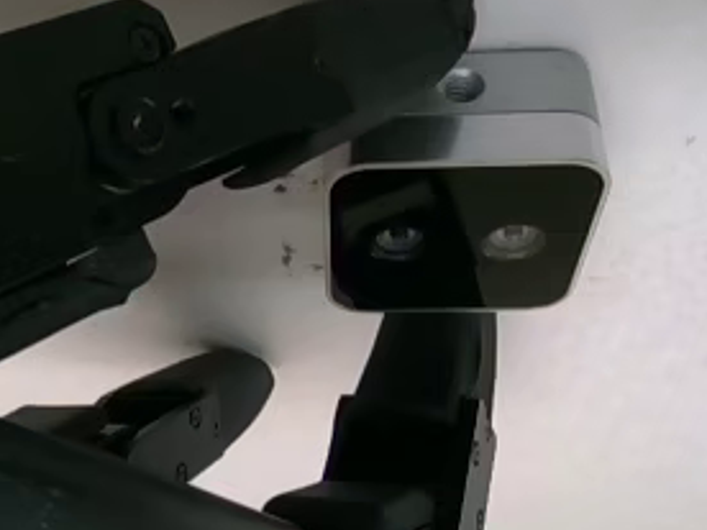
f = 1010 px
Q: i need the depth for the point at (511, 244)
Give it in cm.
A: 16 cm
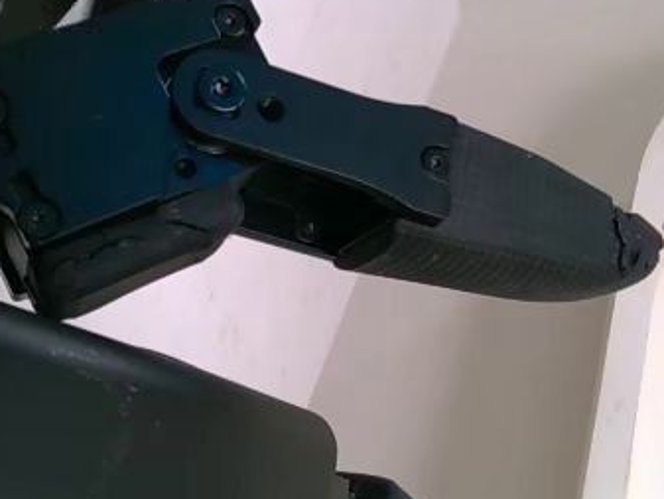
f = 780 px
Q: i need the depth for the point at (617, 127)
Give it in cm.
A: 114 cm
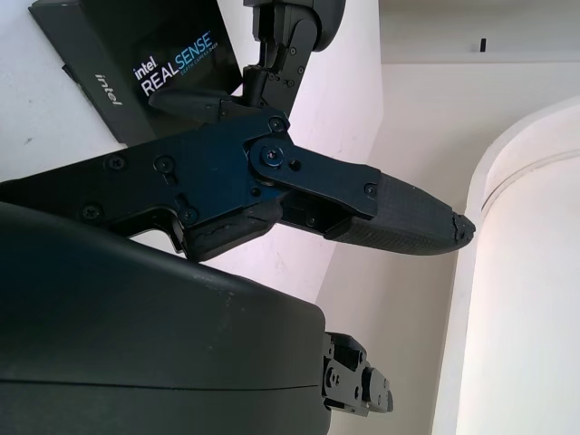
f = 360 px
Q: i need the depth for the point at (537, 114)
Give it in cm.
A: 89 cm
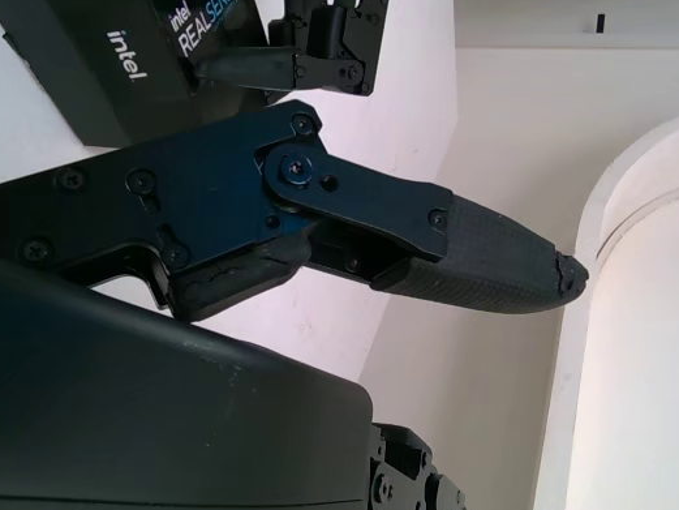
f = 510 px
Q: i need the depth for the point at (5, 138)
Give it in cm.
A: 22 cm
